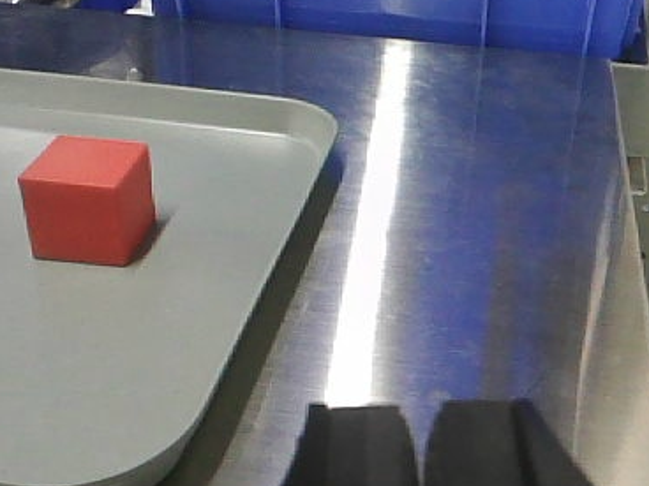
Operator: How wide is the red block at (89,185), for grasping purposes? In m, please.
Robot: 0.05
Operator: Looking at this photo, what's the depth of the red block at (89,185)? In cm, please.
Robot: 32
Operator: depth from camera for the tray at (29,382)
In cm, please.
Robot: 28
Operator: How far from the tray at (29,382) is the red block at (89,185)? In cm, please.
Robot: 7
